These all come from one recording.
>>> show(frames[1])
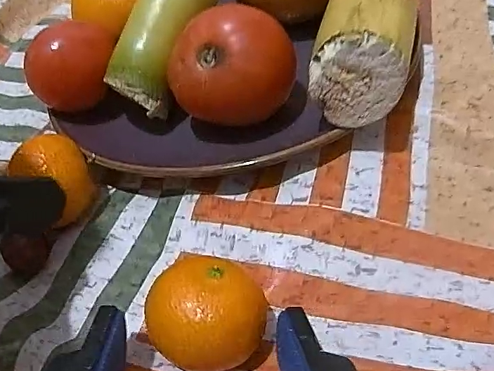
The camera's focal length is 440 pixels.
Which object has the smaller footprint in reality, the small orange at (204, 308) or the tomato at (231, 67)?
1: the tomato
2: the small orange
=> 2
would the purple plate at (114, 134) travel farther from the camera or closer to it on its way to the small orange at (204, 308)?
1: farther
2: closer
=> 2
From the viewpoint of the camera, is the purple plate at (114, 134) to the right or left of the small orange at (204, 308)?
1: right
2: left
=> 2
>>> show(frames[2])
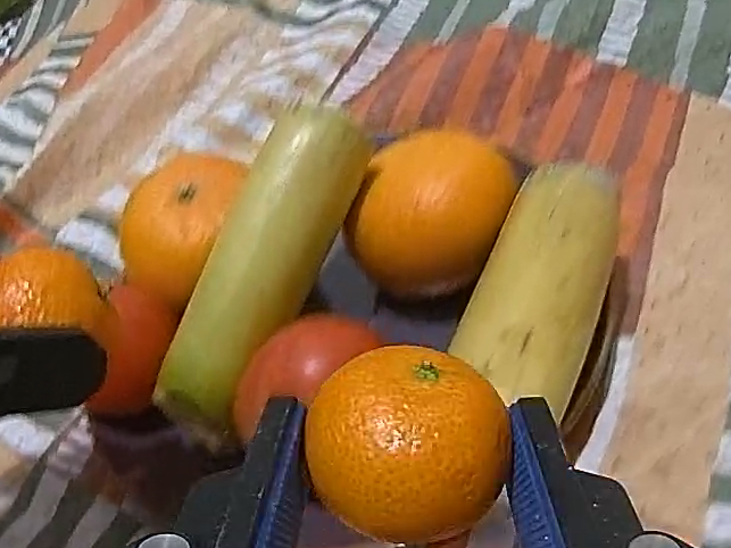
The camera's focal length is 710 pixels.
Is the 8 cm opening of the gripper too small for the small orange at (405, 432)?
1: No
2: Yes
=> 1
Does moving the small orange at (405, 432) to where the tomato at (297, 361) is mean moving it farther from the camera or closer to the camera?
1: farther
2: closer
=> 1
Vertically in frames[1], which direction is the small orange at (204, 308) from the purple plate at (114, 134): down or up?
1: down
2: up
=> 1
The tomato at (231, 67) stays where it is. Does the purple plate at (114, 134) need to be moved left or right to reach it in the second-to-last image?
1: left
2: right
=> 2
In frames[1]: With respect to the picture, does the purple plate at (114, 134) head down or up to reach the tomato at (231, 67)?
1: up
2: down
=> 1
